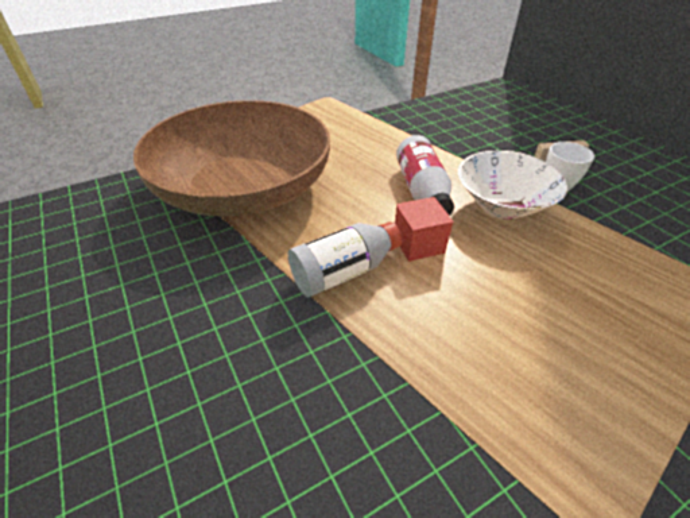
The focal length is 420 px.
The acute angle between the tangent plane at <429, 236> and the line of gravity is 0 degrees.
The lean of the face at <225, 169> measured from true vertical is 90 degrees.
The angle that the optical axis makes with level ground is 44 degrees.
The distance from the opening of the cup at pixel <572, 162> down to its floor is 0.047 m.
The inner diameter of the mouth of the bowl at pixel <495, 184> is 0.121 m.
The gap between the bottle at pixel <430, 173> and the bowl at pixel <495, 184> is 0.011 m.
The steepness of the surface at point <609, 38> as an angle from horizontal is 90 degrees.
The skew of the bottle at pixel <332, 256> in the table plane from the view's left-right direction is 31 degrees.
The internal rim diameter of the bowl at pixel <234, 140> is 0.230 m.
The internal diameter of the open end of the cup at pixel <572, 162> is 0.049 m.
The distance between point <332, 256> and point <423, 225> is 0.104 m.
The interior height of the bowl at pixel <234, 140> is 0.057 m.
